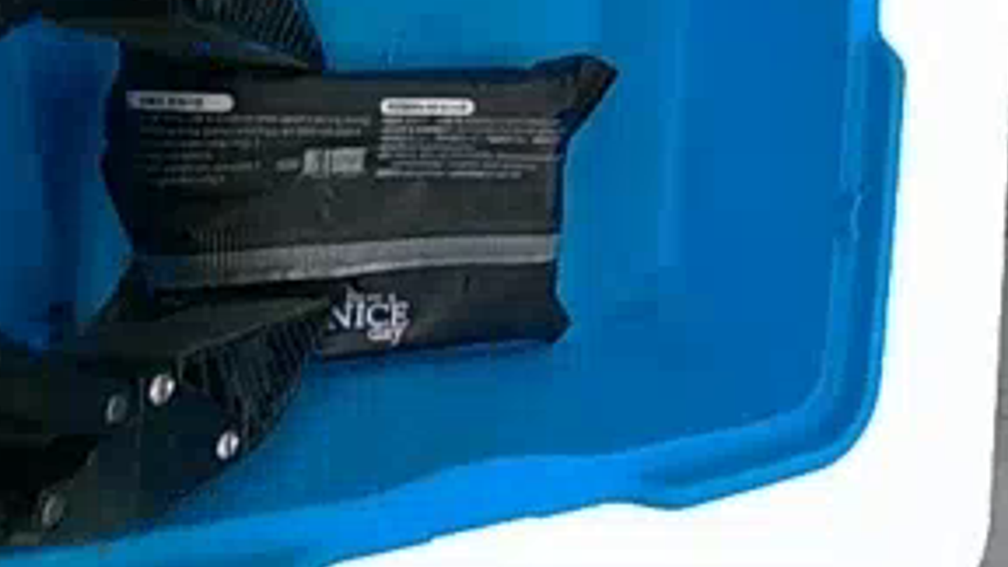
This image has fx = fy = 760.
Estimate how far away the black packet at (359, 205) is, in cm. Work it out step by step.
True span ≈ 10.7 cm
Edges: (116, 203), (557, 207)
Apparent span = √((557 - 116)² + (207 - 203)²) = 441 px
Depth = focal length · true span / apparent span = 760 · 10.7 / 441 = 18.4 cm
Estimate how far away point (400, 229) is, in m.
0.191
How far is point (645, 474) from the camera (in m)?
0.183
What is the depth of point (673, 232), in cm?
25.8
